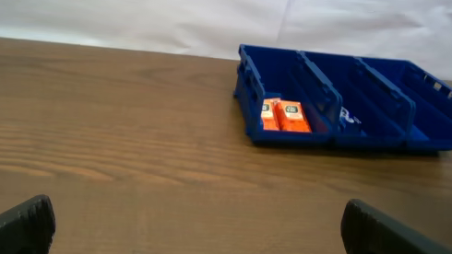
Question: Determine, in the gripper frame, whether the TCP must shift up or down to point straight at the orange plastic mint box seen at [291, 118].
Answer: down

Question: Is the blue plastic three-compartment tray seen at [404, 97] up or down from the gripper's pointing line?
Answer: down

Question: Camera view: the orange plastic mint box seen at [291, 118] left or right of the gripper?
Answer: right

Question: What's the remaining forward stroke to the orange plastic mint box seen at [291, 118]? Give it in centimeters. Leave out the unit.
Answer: 28.8

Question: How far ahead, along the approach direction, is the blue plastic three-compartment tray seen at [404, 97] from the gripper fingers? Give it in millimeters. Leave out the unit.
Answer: 293

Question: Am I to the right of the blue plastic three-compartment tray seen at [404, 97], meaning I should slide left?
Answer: no

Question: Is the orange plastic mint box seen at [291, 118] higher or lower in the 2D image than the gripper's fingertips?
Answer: higher

